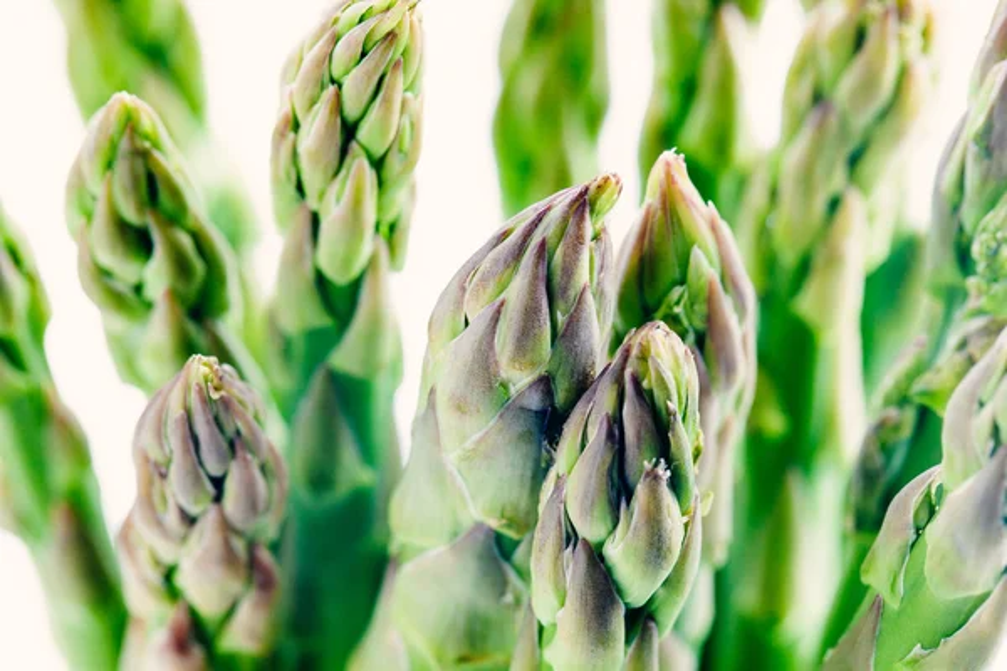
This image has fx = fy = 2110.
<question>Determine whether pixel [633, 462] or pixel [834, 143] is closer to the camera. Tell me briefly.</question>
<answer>pixel [633, 462]</answer>
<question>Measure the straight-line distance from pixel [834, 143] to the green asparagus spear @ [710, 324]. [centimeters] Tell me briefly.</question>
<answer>About 3.7 cm apart.</answer>
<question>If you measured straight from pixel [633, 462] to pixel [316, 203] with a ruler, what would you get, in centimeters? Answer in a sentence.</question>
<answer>That's roughly 5.8 cm.</answer>
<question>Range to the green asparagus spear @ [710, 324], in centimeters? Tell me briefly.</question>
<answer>22.2 cm.</answer>
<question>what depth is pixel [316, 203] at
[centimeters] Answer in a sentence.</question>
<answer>I'd estimate 23.7 cm.</answer>
